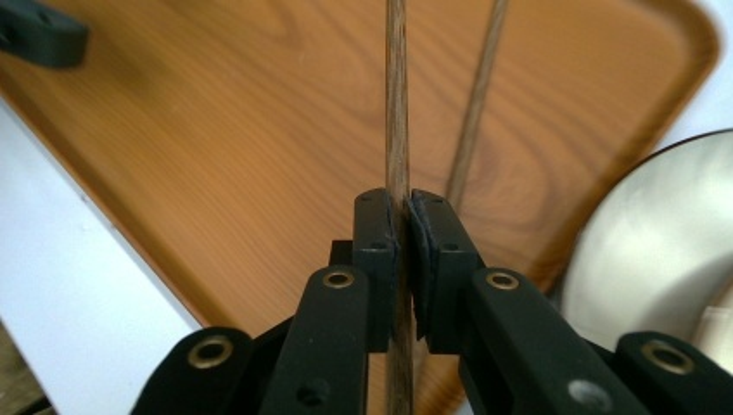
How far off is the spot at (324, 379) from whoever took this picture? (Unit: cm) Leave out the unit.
5.0

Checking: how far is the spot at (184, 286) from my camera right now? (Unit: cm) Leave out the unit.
15.6

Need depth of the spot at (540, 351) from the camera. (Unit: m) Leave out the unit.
0.054

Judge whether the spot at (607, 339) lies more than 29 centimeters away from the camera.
no

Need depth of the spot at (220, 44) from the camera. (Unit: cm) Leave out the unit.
20.2

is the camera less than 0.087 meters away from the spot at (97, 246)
no

